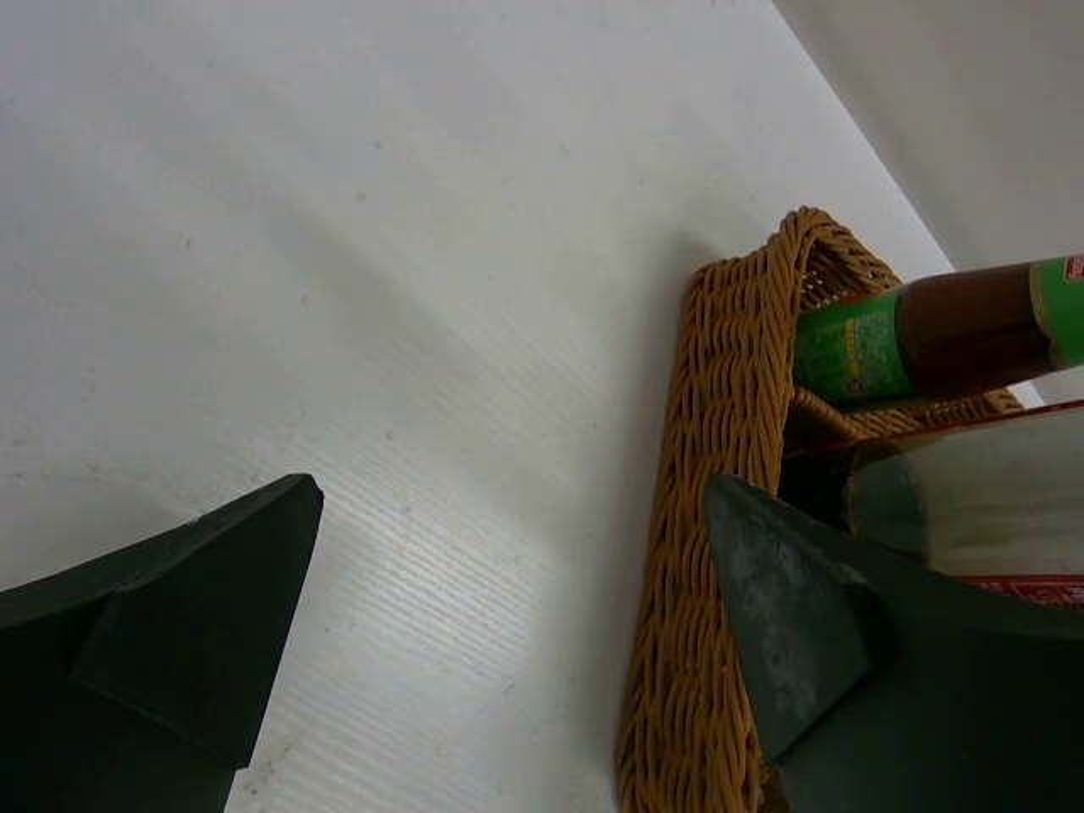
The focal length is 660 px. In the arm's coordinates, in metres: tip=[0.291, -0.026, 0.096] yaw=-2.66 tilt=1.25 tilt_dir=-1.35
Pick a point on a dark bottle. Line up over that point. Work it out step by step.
Dark bottle: pixel (976, 331)
Spot straight below the gripper: (355, 525)
Offset right in the image ≈ 0.187 m
Offset up in the image ≈ 0.073 m
Image right, in the arm's axes = (cos(yaw), sin(yaw)) = (cos(-2.66), sin(-2.66)) = (-0.886, -0.463)
Image up, in the arm's axes = (-sin(yaw), cos(yaw)) = (0.463, -0.886)
Move = offset right × image right + offset up × image up = 0.187 × (-0.886, -0.463) + 0.073 × (0.463, -0.886) = (-0.132, -0.151) m
Target = tip + move = (0.291, -0.026) + (-0.132, -0.151) = (0.159, -0.177) m
Distance to move = √((-0.132)² + (-0.151)²) = 0.201 m
Already lined up (within 0.02 m)? 0.201 ≥ 0.02, so no
